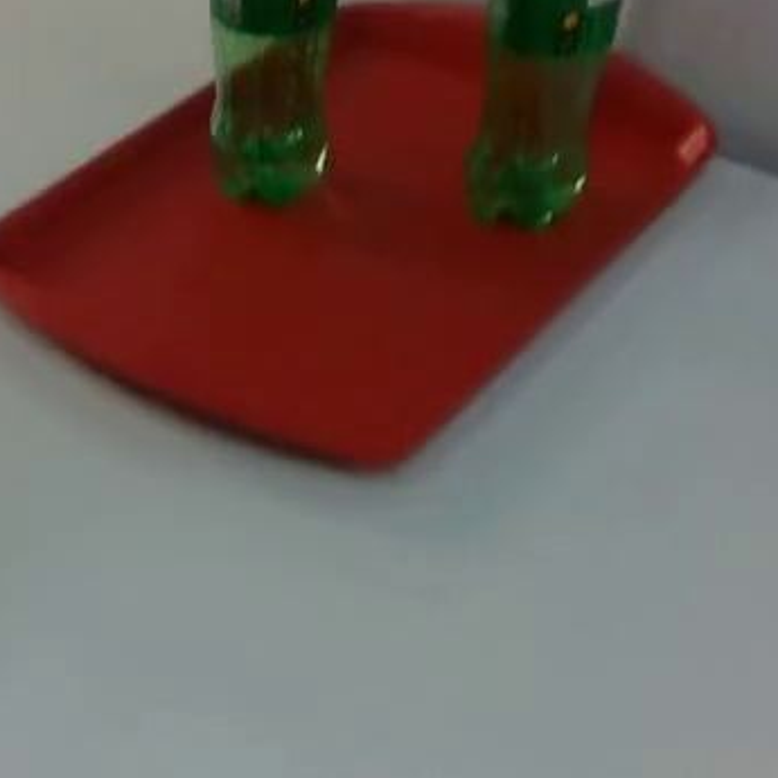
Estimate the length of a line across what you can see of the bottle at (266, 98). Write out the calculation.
Physical size ≈ 5.4 cm
Opposite edges: (217, 98), (323, 98)
Apparent size = 323 - 217 = 106 px
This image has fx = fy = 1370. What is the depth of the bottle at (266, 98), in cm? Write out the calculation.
Depth = focal length × physical size / apparent size = 1370 × 5.4 / 106 = 69.8 cm
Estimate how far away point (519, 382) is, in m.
0.63
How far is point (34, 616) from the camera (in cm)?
53.6
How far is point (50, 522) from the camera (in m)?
0.57
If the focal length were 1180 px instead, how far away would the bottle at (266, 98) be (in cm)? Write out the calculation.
Depth = focal length × physical size / apparent size = 1180 × 5.4 / 106 = 60.1 cm
